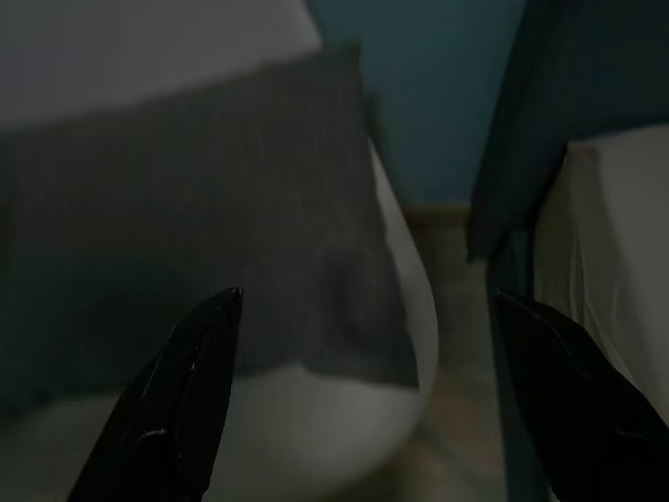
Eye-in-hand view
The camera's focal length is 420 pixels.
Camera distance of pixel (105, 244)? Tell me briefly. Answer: The camera is 11.0 inches from pixel (105, 244).
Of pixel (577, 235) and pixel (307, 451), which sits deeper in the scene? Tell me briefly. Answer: The more distant is pixel (577, 235).
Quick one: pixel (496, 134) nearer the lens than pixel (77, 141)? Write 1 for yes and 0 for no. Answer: 0
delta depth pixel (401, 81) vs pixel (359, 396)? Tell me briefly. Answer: Around 8.6 inches, I think.
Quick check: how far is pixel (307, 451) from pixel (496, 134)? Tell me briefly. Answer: Just about 18.2 inches.
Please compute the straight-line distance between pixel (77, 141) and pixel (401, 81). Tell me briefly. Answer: Around 14.8 inches.
